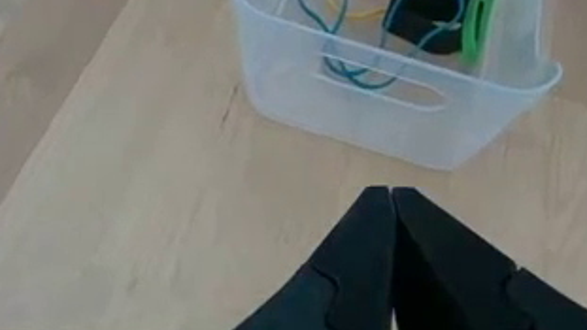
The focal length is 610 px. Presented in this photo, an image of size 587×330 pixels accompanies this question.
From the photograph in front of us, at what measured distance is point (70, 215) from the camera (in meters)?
0.269

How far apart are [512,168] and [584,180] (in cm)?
3.8

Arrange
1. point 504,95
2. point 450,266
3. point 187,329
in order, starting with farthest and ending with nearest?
point 187,329 > point 504,95 > point 450,266

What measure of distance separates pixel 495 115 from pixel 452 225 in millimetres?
172

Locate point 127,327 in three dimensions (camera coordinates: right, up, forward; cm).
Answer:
(-6.5, -6.3, 25.0)

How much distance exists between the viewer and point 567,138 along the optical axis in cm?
31.6

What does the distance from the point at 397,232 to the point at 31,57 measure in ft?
0.882

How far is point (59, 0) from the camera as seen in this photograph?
0.324 meters

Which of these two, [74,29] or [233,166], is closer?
[233,166]

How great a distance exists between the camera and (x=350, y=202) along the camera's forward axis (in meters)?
0.286

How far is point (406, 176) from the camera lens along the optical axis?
29.6 centimetres

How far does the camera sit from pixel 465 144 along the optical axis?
0.903 ft

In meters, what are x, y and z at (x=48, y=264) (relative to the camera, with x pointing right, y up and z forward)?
(-0.100, -0.041, 0.258)

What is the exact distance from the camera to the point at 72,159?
28.1 centimetres

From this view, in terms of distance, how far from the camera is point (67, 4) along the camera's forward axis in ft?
1.060

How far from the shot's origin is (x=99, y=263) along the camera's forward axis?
261 millimetres

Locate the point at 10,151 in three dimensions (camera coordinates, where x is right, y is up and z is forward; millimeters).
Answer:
(-128, 6, 280)

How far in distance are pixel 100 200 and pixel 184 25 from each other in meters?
0.107

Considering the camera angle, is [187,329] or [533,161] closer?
[187,329]

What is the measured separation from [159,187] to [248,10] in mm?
93

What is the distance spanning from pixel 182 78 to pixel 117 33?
0.146 feet

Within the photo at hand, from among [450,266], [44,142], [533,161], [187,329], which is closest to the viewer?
[450,266]

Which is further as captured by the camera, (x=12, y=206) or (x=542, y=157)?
(x=542, y=157)
